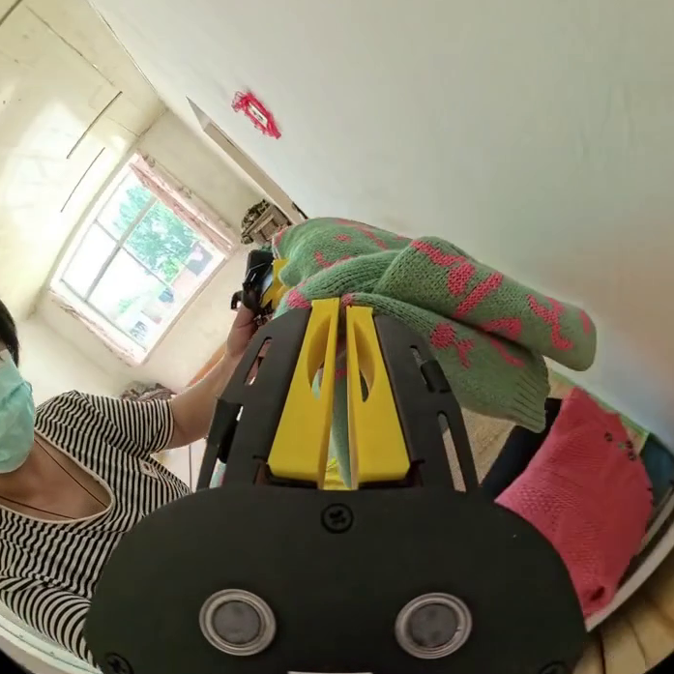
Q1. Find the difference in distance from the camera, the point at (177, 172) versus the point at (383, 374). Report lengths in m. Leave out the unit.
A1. 2.60

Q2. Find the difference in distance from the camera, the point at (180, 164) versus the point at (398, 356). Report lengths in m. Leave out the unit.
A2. 2.57

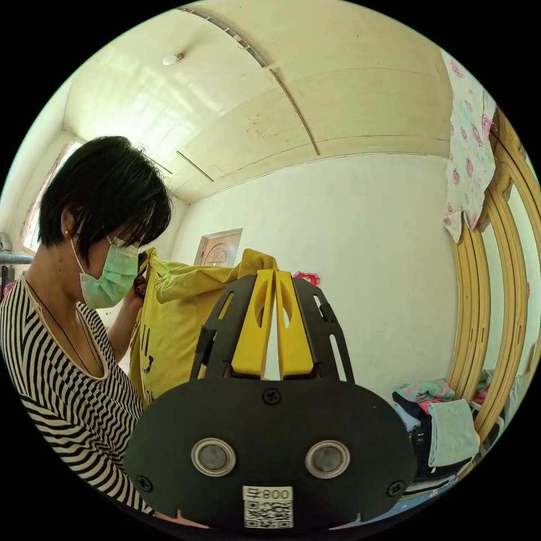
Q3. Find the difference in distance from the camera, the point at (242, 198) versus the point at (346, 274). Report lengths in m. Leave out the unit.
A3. 0.90

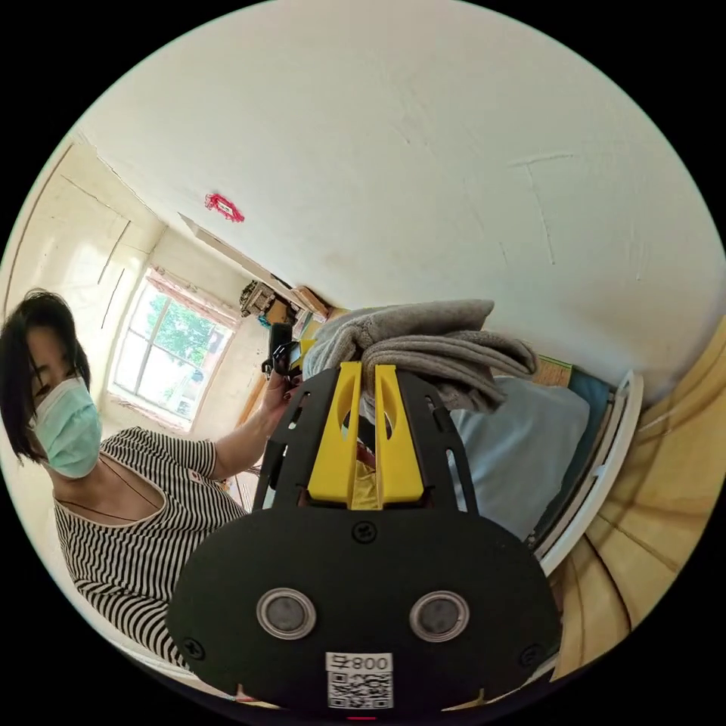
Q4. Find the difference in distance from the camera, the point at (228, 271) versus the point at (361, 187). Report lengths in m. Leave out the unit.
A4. 2.39

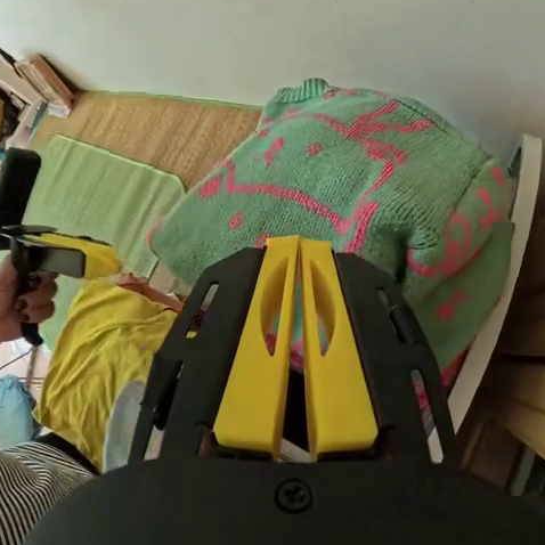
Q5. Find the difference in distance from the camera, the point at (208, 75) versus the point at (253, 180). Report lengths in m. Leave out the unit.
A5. 0.49

